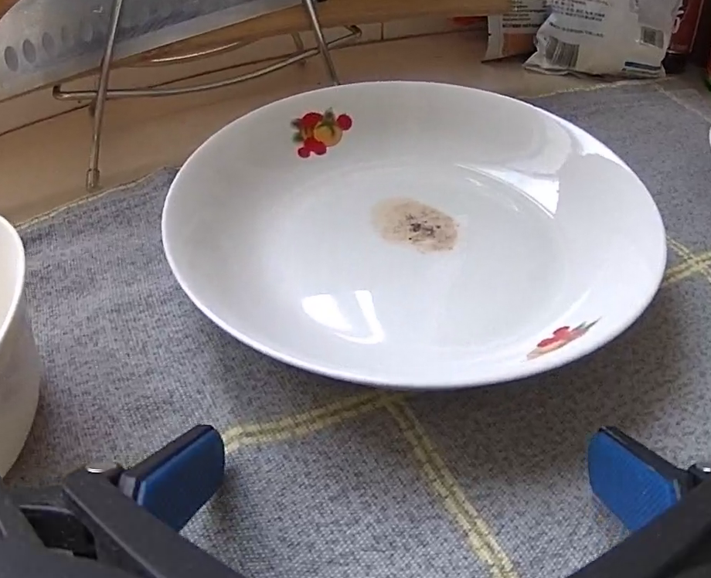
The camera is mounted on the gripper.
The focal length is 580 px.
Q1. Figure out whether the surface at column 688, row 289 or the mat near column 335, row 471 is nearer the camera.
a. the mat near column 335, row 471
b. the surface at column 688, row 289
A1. a. the mat near column 335, row 471

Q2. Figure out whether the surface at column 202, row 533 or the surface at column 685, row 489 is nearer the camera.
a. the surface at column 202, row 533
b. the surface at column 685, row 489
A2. b. the surface at column 685, row 489

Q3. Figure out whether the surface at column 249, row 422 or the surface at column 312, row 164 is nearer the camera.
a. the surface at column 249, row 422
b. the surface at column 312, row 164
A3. a. the surface at column 249, row 422

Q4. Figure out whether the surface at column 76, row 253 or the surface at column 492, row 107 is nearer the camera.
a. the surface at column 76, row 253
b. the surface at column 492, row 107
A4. a. the surface at column 76, row 253

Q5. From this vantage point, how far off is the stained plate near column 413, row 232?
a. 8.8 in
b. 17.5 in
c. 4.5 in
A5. a. 8.8 in

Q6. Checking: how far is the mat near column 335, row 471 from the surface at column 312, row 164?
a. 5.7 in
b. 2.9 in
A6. a. 5.7 in

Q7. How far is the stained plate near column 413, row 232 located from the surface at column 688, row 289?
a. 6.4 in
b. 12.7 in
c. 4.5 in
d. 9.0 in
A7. c. 4.5 in

